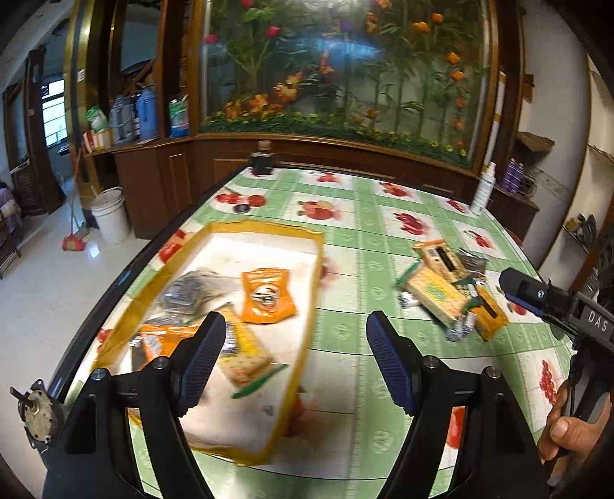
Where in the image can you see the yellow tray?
(307, 307)

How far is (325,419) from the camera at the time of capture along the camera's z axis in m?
0.17

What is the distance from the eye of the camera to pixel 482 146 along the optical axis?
1.03 metres

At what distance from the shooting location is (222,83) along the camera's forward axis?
1.11 meters

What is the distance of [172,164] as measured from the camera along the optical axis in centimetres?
126.1

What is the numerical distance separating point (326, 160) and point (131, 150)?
4.064 ft

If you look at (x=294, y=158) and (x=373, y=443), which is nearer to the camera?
(x=373, y=443)

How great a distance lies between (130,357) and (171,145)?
1385 millimetres

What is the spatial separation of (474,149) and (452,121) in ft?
0.76

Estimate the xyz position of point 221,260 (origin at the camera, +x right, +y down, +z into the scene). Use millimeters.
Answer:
(-109, 13, 336)

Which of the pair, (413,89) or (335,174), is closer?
(335,174)

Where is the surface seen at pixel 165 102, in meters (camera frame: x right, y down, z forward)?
(-0.825, -0.952, 1.113)

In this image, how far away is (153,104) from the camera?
1.10 m

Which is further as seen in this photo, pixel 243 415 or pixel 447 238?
pixel 447 238

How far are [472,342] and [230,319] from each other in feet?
1.01

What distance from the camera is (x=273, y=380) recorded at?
201 mm

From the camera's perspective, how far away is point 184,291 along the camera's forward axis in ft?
0.74

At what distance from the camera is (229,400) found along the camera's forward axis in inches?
7.07

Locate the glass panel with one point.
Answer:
(345, 54)
